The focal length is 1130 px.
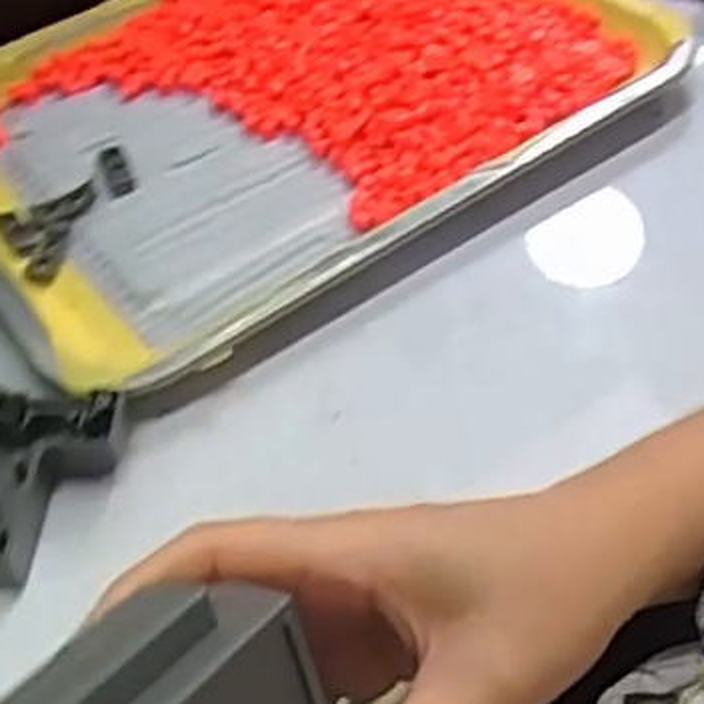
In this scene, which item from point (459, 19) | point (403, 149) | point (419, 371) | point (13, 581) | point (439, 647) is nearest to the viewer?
point (439, 647)

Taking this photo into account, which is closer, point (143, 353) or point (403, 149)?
point (143, 353)

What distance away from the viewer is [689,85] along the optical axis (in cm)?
53.9

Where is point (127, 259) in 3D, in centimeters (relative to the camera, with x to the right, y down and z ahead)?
(-10.0, -4.1, 49.6)

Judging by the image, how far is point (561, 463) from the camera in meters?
0.476

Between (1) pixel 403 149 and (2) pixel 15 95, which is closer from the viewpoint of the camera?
(1) pixel 403 149

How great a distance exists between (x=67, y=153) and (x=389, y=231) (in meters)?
0.187

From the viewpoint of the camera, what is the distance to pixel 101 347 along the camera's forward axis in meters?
0.469

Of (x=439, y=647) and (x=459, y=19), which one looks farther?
(x=459, y=19)

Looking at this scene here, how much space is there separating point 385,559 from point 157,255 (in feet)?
0.860

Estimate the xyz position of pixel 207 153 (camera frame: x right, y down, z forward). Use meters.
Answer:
(-0.072, -0.098, 0.550)

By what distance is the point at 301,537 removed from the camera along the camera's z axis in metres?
0.272

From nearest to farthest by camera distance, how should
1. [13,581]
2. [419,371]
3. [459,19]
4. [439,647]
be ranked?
1. [439,647]
2. [13,581]
3. [419,371]
4. [459,19]

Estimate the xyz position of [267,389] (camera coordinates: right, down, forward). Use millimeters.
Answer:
(-34, 15, 447)

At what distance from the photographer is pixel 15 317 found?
0.478m

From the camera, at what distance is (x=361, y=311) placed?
0.477 m

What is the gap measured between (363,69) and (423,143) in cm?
6.1

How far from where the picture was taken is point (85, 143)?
0.555 meters

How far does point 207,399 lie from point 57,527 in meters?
0.075

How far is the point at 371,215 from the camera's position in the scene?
1.640 feet

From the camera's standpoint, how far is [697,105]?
1.779 feet

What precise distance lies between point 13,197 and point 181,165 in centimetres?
8.4

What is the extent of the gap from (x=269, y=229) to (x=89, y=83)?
15.4 centimetres
